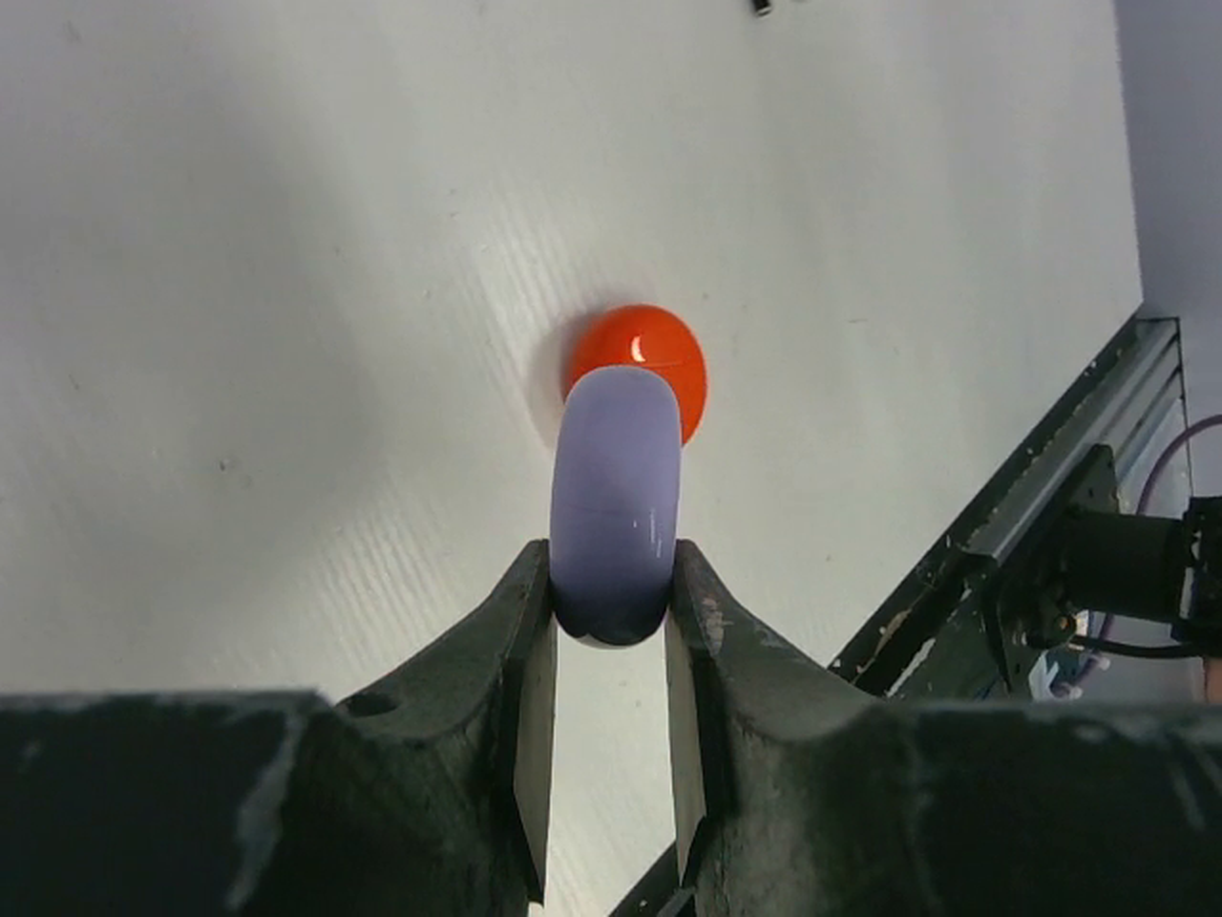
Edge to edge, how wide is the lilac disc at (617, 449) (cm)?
1.9 cm.
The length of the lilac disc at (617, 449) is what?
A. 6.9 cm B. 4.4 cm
B.
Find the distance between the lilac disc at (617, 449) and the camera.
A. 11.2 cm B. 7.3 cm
A.
